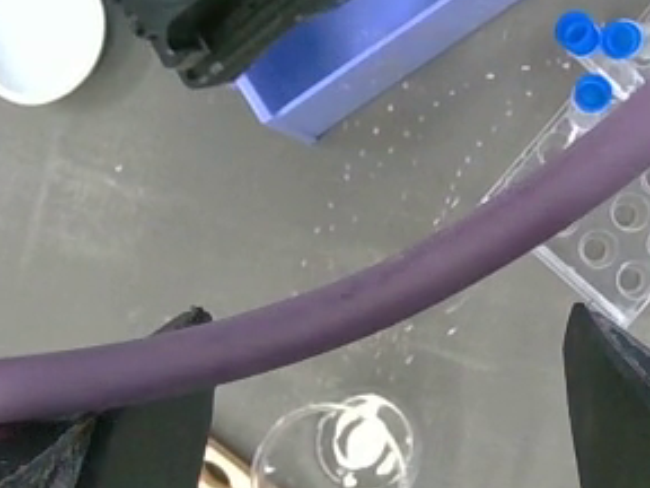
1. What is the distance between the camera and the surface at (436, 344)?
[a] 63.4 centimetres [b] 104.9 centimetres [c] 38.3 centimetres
c
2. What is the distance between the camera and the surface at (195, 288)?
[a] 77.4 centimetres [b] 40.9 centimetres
b
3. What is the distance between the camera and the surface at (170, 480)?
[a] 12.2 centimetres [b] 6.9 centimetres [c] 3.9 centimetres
a
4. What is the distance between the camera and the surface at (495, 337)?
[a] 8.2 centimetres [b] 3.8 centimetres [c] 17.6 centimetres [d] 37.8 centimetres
d
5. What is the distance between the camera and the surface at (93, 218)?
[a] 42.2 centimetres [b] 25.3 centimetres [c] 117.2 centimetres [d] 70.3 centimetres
a
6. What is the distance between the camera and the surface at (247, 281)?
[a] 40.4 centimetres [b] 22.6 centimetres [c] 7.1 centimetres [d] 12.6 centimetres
a
